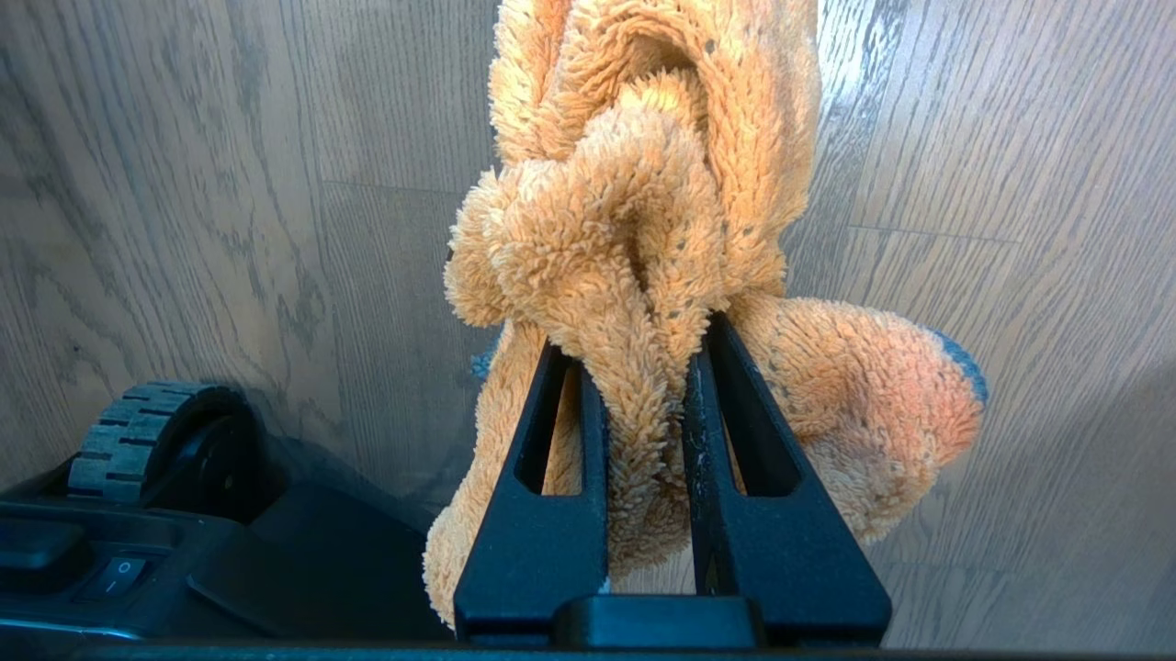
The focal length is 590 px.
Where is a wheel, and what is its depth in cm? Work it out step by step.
Location: (149, 423)
Endpoints: (119, 400), (169, 463)
Size in the image = √((169 - 119)² + (463 - 400)²) = 80 px
Actual size ≈ 5.9 cm
Depth = focal length × actual size / size in the image = 590 × 5.9 / 80 = 43.5 cm
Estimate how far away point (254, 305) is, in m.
0.471
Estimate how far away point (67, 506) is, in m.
0.352
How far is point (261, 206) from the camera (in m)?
0.436
